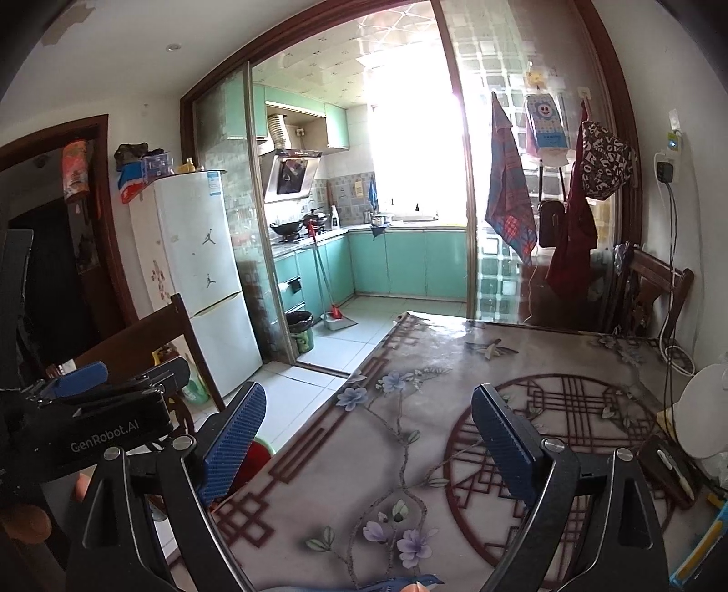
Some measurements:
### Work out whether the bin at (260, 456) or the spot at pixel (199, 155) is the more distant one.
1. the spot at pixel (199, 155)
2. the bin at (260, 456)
1. the spot at pixel (199, 155)

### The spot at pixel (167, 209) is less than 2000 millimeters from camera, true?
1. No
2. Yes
2. Yes

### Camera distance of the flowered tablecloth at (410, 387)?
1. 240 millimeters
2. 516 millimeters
2. 516 millimeters

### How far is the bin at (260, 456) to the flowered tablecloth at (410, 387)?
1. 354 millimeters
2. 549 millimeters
1. 354 millimeters

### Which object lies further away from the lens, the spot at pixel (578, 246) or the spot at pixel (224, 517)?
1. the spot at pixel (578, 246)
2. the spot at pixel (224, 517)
1. the spot at pixel (578, 246)

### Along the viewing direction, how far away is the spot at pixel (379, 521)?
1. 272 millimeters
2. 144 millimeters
1. 272 millimeters

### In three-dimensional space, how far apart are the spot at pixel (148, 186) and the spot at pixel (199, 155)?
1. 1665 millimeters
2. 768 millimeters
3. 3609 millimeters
2. 768 millimeters

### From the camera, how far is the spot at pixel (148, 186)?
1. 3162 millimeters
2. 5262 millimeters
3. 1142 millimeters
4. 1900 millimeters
3. 1142 millimeters

